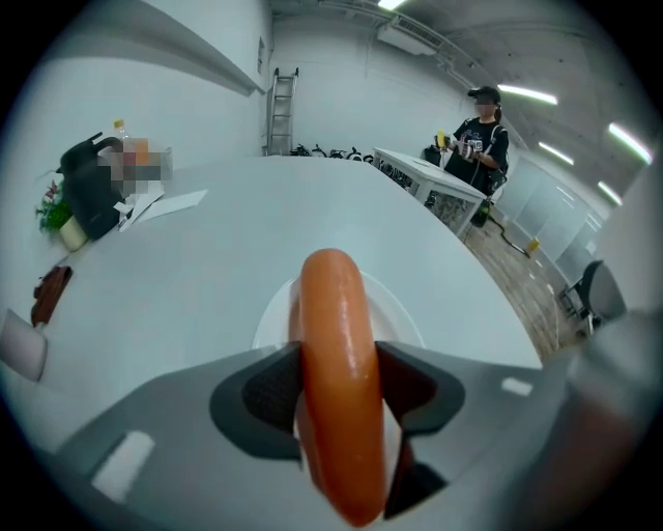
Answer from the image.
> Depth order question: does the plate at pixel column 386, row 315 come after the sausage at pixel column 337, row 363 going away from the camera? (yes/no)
yes
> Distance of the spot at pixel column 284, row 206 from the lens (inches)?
9.8 in
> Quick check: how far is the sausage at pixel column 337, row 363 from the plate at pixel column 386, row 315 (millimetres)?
75 mm
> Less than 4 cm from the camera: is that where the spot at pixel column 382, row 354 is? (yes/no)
no
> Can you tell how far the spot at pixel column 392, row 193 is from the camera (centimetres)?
36.7 cm
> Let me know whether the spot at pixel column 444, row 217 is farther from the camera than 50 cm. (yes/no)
yes
